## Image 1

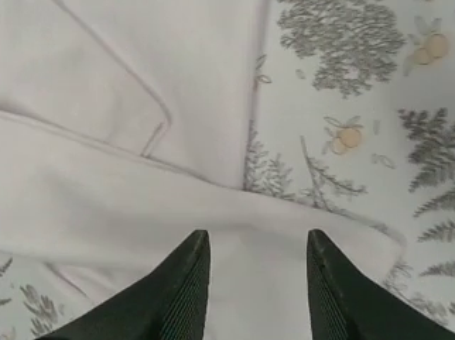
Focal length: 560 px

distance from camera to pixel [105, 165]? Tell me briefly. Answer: 33.2 centimeters, roughly.
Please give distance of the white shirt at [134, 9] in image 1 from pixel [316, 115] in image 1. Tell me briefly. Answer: 11.8 centimeters or so.
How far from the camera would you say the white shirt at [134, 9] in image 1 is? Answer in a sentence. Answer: It's about 31.2 centimeters away.
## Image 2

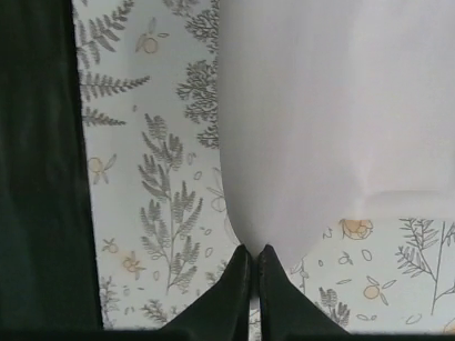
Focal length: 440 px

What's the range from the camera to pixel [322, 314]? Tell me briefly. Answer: Roughly 8.3 centimeters from the viewpoint.
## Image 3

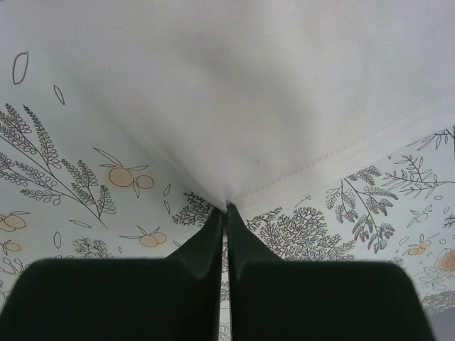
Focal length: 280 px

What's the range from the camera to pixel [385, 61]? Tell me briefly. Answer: 11.1 centimeters, roughly.
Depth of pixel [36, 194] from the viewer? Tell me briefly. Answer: 12.8 centimeters, roughly.
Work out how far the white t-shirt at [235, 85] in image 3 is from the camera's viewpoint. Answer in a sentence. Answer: It's roughly 10.9 centimeters from the lens.
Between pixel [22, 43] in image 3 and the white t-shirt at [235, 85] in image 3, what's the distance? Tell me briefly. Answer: Looks like 7.3 centimeters.
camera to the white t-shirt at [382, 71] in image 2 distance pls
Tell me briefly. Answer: Close to 21.6 centimeters.
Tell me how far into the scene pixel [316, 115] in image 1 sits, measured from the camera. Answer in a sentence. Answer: The depth is 28.3 centimeters.
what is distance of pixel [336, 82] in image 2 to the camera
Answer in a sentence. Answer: Its depth is about 21.9 centimeters.
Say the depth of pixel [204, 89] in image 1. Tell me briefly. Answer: 30.3 centimeters, roughly.
